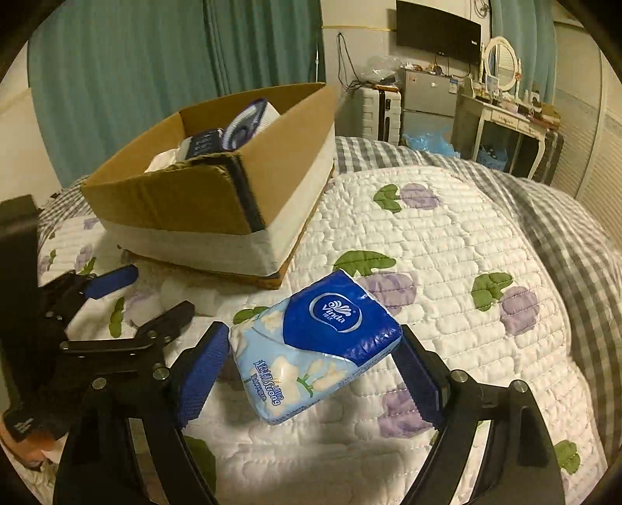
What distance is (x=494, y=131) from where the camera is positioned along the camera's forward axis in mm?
1265

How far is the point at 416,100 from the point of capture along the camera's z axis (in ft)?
3.809

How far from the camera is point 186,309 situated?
0.146 m

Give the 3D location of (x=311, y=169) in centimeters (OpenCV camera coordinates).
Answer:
(0.1, -7.0, 17.4)

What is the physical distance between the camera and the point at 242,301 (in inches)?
6.75

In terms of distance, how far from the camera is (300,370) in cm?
8.8

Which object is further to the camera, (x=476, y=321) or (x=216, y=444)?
(x=476, y=321)

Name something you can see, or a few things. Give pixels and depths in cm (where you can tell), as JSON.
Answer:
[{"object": "cardboard box", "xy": [217, 194], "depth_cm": 10.9}, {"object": "blue tissue pack", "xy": [315, 345], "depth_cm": 9.5}, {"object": "floral quilt", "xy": [446, 252], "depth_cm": 17.1}, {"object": "grey checked blanket", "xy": [563, 218]}, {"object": "mirror", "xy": [500, 58]}]

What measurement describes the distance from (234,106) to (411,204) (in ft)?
0.742

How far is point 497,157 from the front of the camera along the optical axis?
4.193 feet

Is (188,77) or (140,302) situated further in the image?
(188,77)

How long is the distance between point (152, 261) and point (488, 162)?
1.966 m

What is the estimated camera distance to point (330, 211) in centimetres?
22.5

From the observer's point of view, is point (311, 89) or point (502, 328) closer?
point (502, 328)

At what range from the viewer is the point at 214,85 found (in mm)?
1420

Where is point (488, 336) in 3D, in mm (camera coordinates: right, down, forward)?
(122, 52, 125)

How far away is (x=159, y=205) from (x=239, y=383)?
0.121 metres

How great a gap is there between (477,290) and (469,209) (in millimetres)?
94
